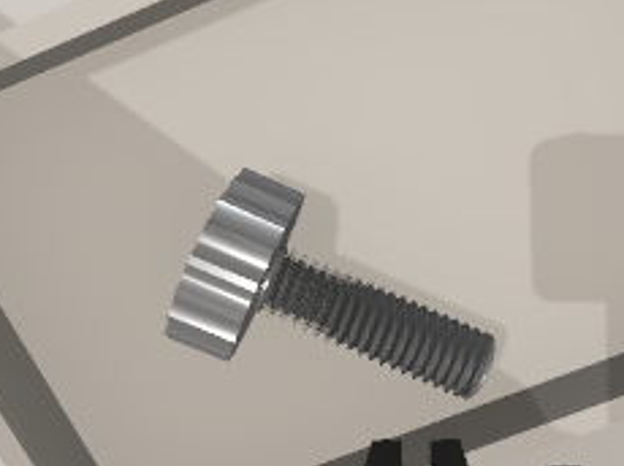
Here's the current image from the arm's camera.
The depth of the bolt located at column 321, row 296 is 6.7 inches.
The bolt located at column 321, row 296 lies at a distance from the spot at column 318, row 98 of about 2.3 inches.
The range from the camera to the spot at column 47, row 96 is 7.8 inches.
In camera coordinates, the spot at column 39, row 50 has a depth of 6.8 inches.
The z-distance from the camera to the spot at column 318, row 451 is 8.5 inches.
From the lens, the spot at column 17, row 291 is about 8.4 inches away.
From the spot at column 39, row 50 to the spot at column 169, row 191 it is 1.9 inches.
